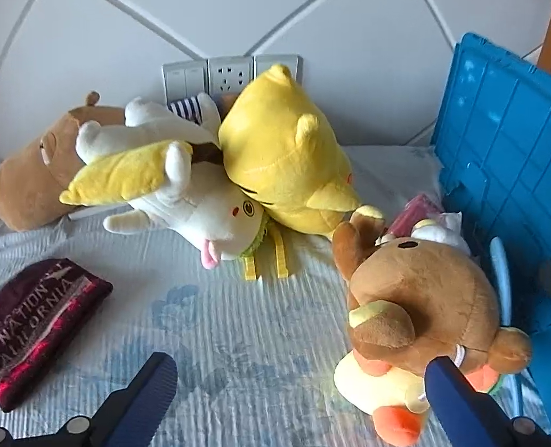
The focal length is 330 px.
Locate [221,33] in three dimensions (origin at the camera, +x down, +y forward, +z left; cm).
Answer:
(-34.7, 51.5, 10.0)

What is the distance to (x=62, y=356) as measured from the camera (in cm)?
31.3

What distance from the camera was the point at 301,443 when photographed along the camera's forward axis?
0.262 meters

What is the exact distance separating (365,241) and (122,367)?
29.2 cm

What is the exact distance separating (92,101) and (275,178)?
1.213 feet

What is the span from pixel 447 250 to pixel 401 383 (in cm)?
12.7

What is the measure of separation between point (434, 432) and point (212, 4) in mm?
698

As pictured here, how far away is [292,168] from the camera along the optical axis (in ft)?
1.009

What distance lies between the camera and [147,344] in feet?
1.103

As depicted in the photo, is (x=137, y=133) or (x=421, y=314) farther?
(x=137, y=133)

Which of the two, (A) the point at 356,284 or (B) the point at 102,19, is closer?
(A) the point at 356,284

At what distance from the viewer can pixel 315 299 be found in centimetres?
38.7

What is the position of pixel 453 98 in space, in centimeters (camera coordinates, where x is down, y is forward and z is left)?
(-18.5, 38.9, -24.5)

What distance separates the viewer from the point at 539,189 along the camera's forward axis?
0.828 ft

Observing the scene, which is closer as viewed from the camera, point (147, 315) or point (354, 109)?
point (147, 315)

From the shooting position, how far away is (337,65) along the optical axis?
59.6 cm

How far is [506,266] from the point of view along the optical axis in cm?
17.8
